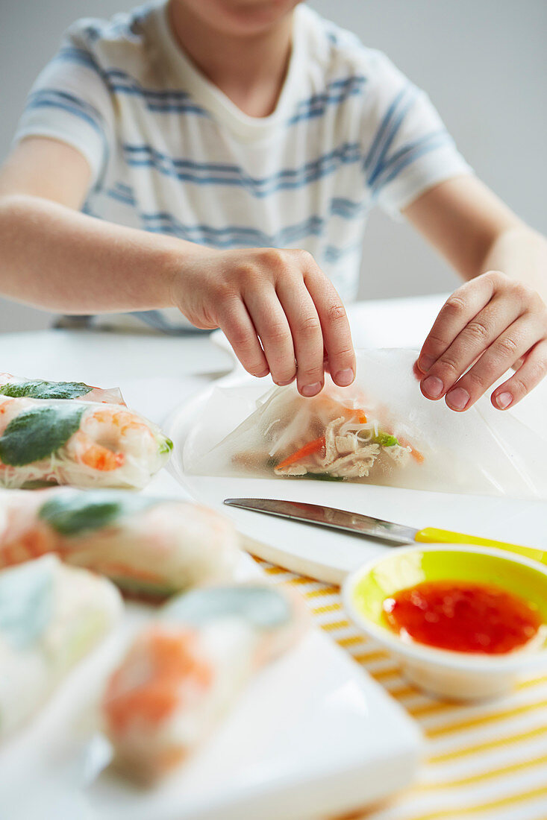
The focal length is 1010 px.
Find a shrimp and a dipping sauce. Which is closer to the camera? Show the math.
Shrimp: at (111, 440), depth ≈ 55.1 cm
Dipping sauce: at (463, 616), depth ≈ 43.6 cm
Comparison: 43.6 < 55.1
Answer: dipping sauce
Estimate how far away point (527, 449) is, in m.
0.62
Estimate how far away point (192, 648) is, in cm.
36.9
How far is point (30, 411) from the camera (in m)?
0.56
